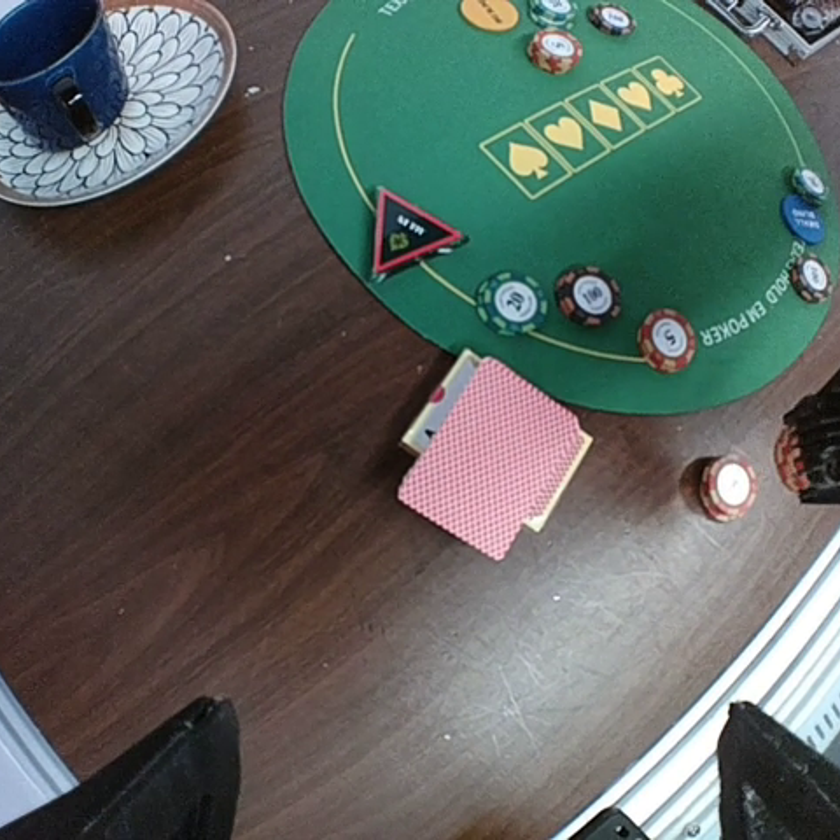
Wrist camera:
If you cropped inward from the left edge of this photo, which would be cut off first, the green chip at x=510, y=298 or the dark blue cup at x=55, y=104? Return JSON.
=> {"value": "the dark blue cup"}
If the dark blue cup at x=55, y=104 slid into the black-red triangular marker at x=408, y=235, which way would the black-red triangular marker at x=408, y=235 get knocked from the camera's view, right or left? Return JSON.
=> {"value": "right"}
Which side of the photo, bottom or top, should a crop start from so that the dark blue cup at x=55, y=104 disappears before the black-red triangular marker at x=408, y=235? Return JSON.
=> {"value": "top"}
